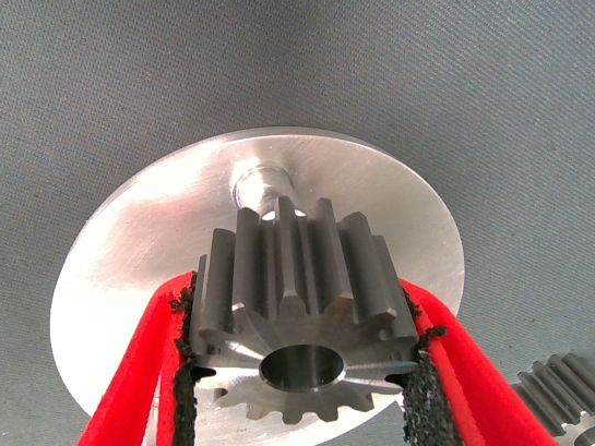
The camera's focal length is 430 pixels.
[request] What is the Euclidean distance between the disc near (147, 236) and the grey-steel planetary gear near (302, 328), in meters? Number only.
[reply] 0.058
